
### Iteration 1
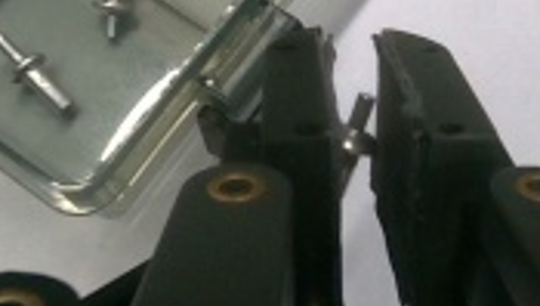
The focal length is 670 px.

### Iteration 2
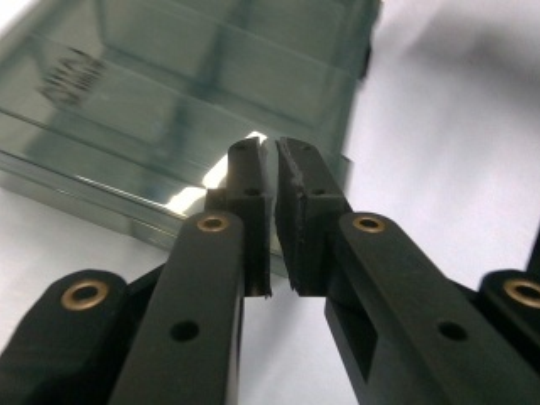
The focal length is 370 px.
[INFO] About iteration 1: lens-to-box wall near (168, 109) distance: 11.1 cm.
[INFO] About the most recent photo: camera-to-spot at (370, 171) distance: 20.0 cm.
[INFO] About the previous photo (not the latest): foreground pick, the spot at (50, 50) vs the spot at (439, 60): The spot at (439, 60).
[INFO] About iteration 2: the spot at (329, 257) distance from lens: 8.9 cm.
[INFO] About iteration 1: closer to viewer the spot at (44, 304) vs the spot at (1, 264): The spot at (44, 304).
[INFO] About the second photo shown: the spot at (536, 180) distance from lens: 23.1 cm.
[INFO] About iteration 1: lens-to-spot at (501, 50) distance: 16.1 cm.
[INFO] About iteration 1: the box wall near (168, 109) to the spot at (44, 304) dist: 5.2 cm.
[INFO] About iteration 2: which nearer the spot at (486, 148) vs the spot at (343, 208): The spot at (343, 208).
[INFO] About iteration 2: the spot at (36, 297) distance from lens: 13.1 cm.
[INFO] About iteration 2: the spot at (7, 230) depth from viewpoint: 13.9 cm.
